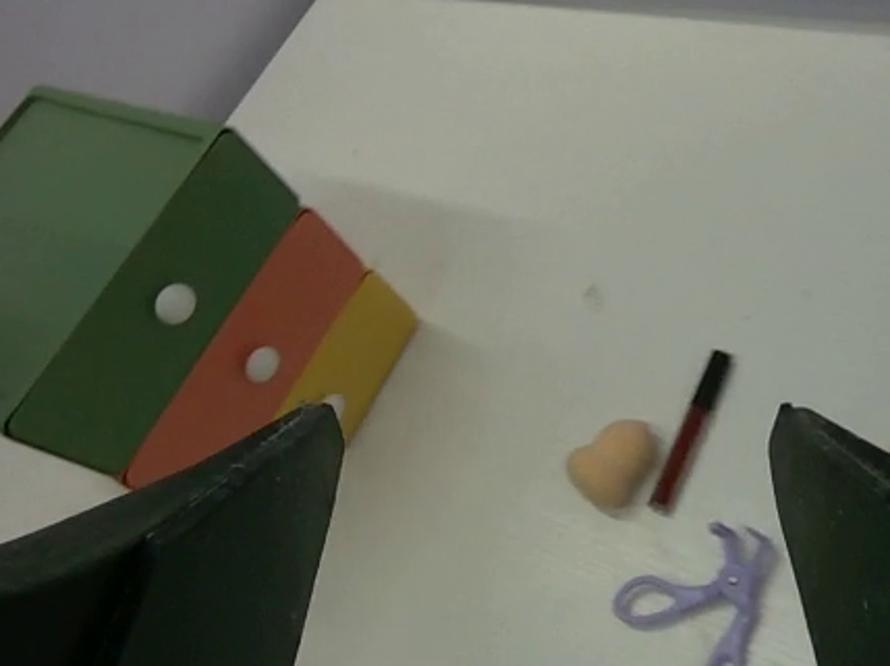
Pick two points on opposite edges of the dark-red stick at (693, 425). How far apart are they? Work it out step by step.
Physical size ≈ 10.3 cm
Edge pixels: (657, 510), (724, 353)
Apparent size = √((724 - 657)² + (510 - 353)²) = 171 px
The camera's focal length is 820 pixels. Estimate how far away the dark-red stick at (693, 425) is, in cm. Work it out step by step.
Distance from the camera = focal length × physical size / apparent size = 820 × 10.3 / 171 = 49.4 cm
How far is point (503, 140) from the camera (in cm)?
67.4
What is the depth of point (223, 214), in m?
0.443
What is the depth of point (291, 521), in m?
0.124
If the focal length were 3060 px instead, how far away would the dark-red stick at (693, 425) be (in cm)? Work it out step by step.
Distance from the camera = focal length × physical size / apparent size = 3060 × 10.3 / 171 = 184.3 cm
